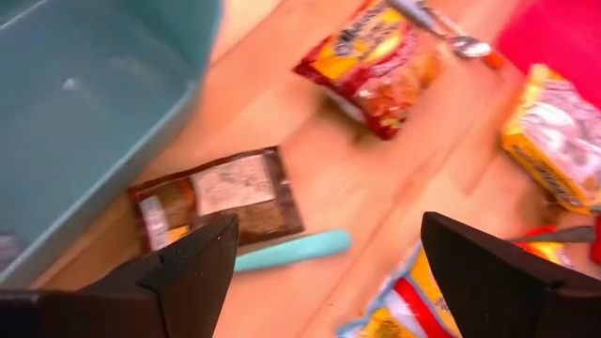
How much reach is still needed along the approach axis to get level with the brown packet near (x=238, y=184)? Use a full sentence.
Along the tool axis, the brown packet near (x=238, y=184) sits beyond the tool tip by 13.1 centimeters.
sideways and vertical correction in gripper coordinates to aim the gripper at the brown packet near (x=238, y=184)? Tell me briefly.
It's 6.2 centimeters to the left and 3.8 centimeters down.
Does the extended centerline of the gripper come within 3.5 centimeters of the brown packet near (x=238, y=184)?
no
